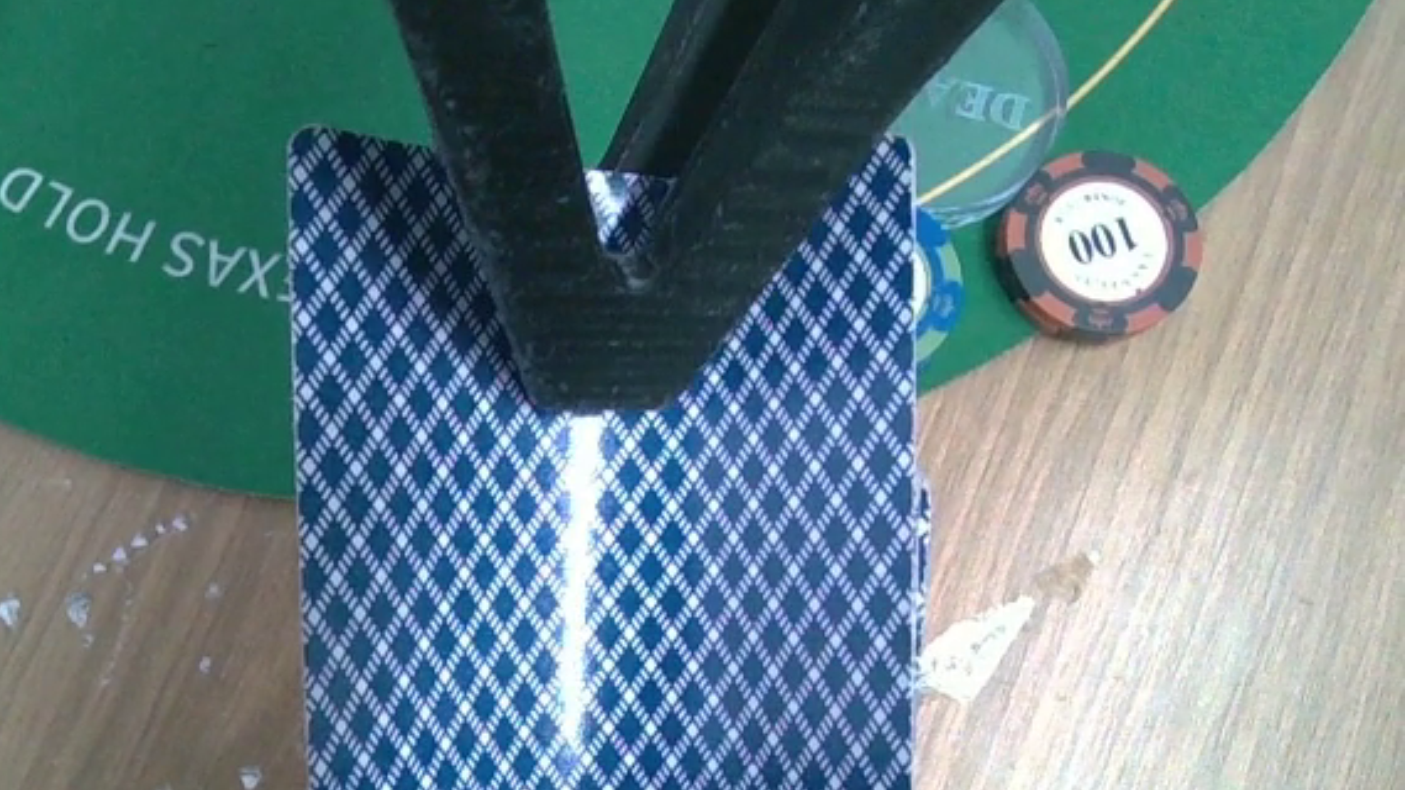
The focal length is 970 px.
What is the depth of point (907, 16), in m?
0.063
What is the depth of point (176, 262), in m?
0.211
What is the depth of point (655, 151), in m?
0.089
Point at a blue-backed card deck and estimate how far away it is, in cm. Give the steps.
Location: (611, 645)
Endpoints: (304, 625), (917, 625)
Span in pixels = 917 - 304 = 613 px
Real span: about 5.1 cm
Depth = focal length * real span / span in pixels = 970 * 5.1 / 613 = 8.1 cm
